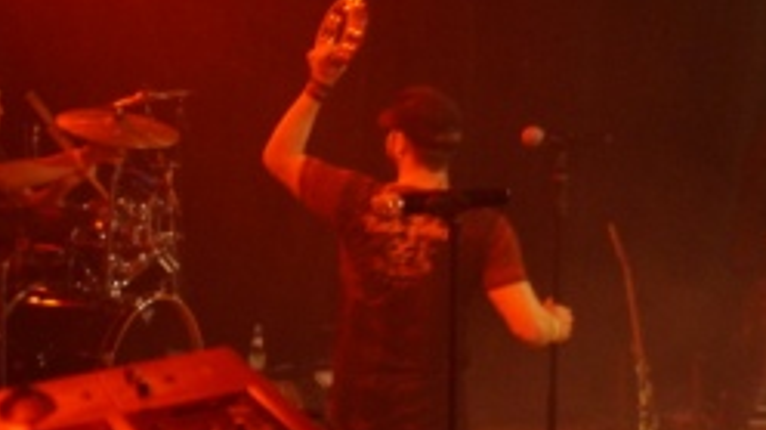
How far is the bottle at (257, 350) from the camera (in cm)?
685.5
